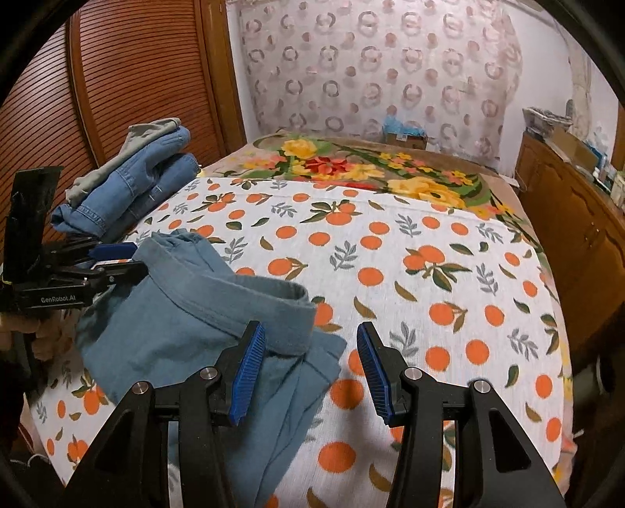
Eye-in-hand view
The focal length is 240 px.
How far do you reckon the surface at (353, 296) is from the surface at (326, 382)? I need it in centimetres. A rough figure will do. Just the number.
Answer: 7
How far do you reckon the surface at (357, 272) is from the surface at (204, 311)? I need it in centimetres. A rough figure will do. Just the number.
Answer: 12
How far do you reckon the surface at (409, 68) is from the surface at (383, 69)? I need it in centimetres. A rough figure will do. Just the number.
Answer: 19
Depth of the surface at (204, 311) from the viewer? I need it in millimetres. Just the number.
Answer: 148
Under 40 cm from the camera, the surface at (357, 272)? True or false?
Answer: True
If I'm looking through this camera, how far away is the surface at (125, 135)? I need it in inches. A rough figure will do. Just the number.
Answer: 25
